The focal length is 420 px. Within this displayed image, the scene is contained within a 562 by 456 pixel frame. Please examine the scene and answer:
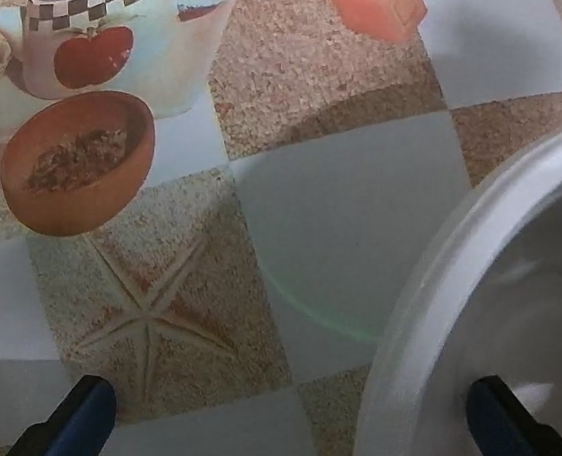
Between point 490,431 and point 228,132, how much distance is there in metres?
0.111

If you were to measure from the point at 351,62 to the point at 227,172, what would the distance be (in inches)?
2.06

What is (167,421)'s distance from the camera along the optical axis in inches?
4.52

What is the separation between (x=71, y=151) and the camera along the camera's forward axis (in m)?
0.117

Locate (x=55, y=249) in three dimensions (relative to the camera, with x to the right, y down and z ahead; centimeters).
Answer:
(-7.0, 0.6, 11.6)

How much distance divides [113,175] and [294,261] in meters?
0.060

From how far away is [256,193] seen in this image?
4.72 inches

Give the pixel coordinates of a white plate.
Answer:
(559,361)

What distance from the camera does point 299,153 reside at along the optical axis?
12.1cm

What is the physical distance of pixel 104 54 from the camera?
11.9 cm

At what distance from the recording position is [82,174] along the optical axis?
117mm

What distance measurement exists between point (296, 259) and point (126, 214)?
0.172 feet

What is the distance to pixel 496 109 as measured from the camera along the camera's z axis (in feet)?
0.405

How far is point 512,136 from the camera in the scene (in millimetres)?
123

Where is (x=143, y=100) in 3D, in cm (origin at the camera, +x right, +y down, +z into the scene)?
(-4.2, -4.0, 11.9)
